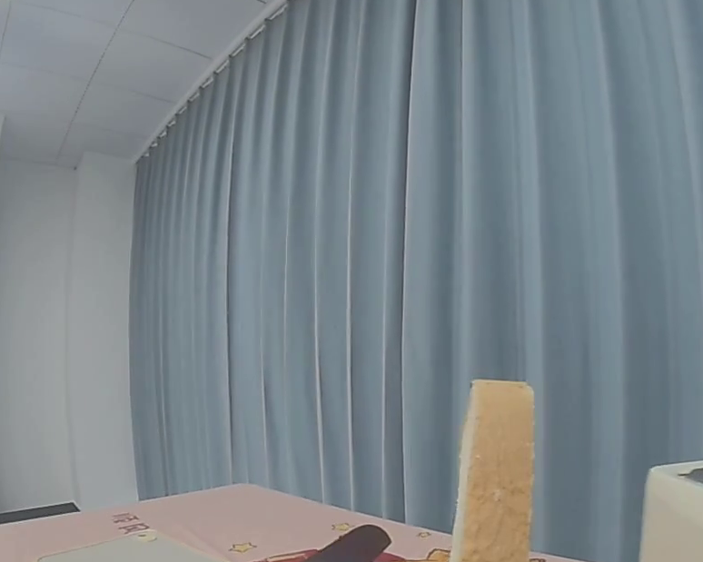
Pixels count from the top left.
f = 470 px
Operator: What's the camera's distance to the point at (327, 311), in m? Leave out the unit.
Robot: 1.70
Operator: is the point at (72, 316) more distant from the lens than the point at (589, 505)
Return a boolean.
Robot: True
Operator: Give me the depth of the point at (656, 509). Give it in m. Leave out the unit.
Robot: 0.25
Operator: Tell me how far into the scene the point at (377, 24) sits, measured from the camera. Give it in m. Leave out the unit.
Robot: 1.75
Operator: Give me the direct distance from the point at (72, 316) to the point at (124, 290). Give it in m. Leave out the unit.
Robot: 0.45
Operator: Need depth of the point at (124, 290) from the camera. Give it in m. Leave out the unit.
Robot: 3.82
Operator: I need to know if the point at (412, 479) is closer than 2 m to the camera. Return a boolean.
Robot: True
